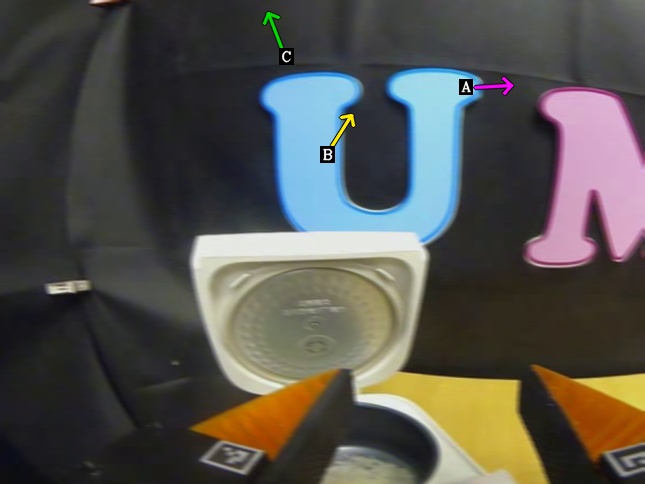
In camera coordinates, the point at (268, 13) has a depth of 50 centimeters.
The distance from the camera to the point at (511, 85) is 41 centimeters.
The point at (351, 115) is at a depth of 51 centimeters.
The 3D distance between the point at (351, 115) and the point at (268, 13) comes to 27 centimeters.
